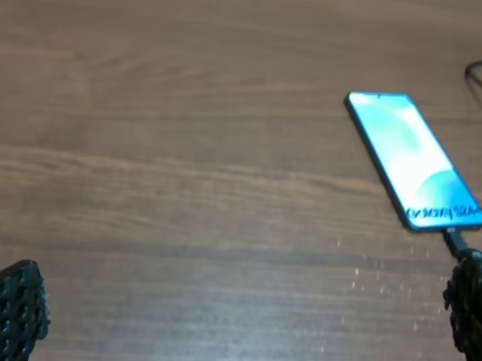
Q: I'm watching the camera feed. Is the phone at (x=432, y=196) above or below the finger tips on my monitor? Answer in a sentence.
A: The phone at (x=432, y=196) appears above the finger tips in the frame.
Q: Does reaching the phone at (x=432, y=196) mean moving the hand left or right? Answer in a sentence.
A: I'd say right.
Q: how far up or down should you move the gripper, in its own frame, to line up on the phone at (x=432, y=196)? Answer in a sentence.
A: It's 11.4 cm down.
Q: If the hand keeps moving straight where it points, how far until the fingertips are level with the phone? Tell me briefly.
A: Close to 20.6 cm.
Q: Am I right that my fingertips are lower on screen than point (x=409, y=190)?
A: Yes.
